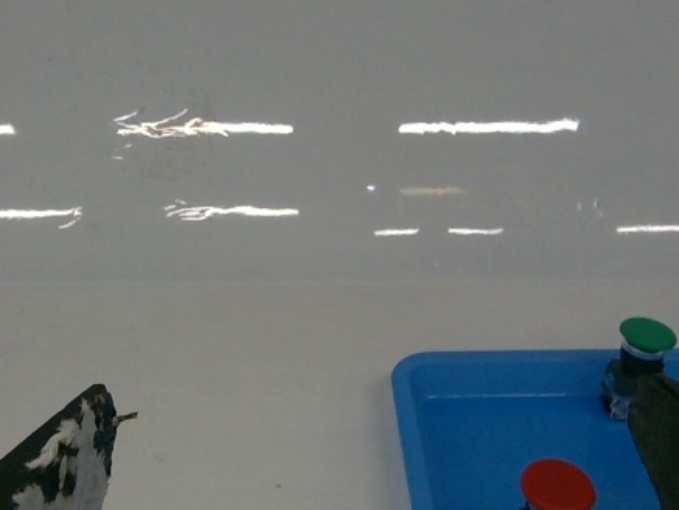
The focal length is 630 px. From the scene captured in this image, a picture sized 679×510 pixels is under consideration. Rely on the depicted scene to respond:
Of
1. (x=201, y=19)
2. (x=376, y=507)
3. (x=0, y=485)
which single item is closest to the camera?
(x=0, y=485)

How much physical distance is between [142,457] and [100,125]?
369 mm

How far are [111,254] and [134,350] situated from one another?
15.1cm

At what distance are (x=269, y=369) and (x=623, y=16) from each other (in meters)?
0.512

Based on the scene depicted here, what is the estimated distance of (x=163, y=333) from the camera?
0.583 m

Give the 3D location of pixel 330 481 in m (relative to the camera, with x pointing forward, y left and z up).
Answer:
(0.426, 0.007, -0.156)

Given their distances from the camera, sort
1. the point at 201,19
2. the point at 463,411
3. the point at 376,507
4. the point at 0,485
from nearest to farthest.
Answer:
the point at 0,485 < the point at 376,507 < the point at 463,411 < the point at 201,19

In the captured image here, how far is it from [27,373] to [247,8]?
412mm

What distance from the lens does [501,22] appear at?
65.2 cm

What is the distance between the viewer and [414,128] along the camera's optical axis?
0.664m

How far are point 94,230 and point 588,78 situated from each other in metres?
0.549

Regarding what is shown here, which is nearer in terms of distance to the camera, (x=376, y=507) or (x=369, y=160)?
(x=376, y=507)

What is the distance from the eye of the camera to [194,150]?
0.660m

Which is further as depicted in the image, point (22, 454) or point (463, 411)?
point (463, 411)

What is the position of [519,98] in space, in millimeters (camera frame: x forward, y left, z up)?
(664, -189, 165)

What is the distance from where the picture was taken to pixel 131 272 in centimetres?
67.0

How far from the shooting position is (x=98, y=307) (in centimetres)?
62.4

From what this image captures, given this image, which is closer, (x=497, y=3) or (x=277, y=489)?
(x=277, y=489)

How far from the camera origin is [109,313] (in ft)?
2.019

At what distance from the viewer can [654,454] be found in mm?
100

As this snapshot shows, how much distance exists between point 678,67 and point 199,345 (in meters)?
0.571

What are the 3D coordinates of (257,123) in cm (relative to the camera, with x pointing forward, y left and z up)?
(65.8, 8.7, 13.8)

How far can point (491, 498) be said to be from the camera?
411 mm
